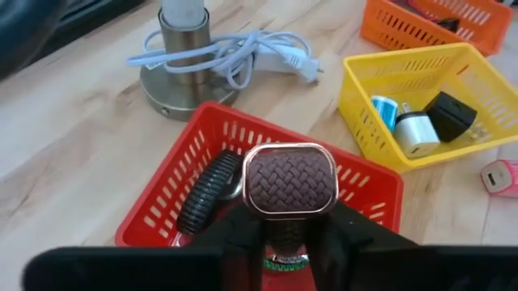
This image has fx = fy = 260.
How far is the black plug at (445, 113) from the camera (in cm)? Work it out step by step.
Actual size ~ 4.2 cm
Opposite edges: (432, 100), (464, 132)
Size in the image = sqrt((464 - 432)**2 + (132 - 100)**2) = 45 px
Distance from the camera = focal length * actual size / size in the image = 260 * 4.2 / 45 = 24.3 cm
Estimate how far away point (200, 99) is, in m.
0.24
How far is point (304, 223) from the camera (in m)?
0.08
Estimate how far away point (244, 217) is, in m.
0.07
